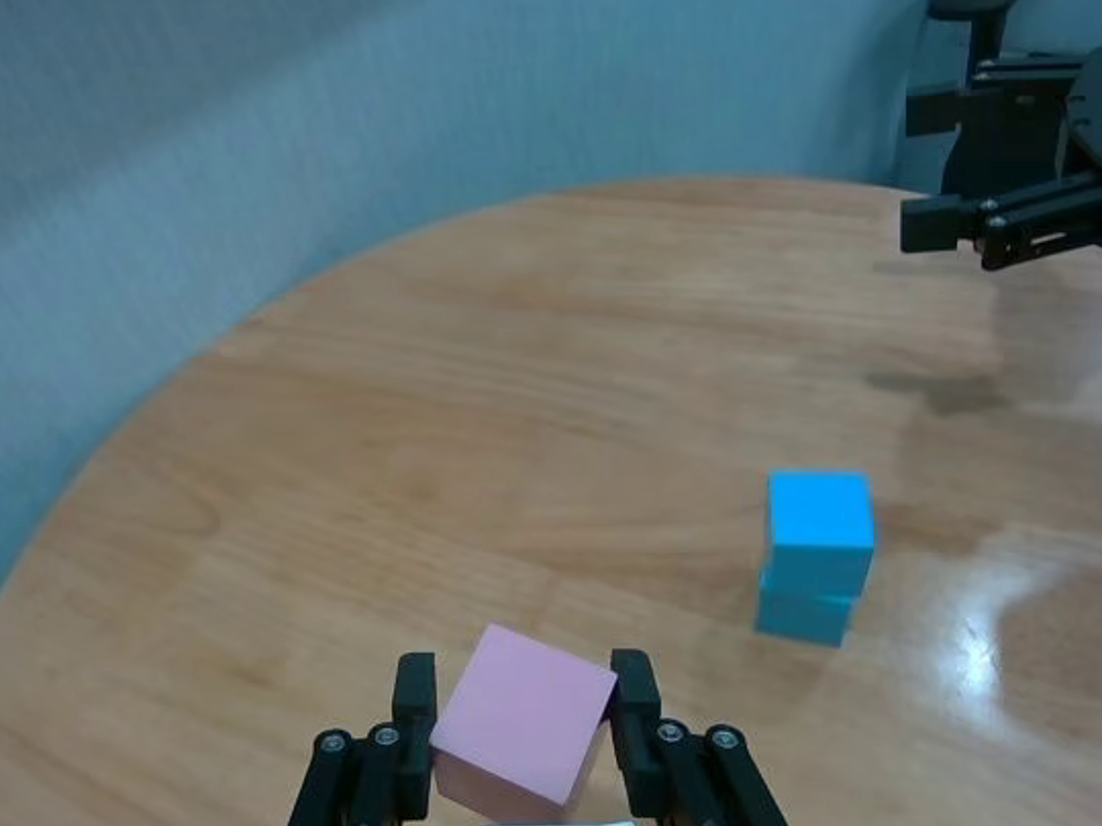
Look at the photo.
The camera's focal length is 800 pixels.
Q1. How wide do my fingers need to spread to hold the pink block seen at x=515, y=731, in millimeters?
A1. Maybe 31 mm.

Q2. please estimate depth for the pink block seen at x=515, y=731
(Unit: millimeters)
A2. The depth is 160 mm.

